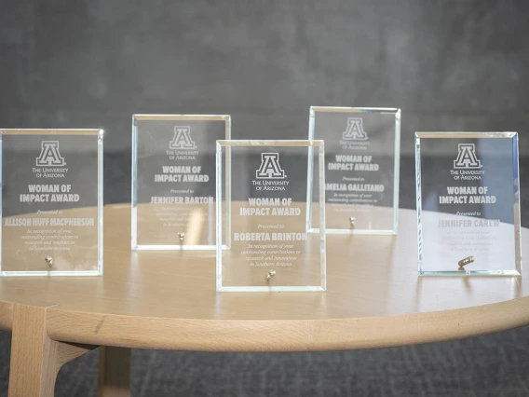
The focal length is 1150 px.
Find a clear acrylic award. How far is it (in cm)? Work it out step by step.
Location: (270, 215)
Opposite edges: (268, 141), (272, 290)
Size in pixels = sqrt((272 - 268)^2 + (290 - 141)^2) = 149 px
Actual size: about 17.6 cm
Distance from the camera = focal length * actual size / size in pixels = 1150 * 17.6 / 149 = 135.8 cm
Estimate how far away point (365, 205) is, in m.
1.703
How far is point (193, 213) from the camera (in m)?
1.586
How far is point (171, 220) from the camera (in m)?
1.577
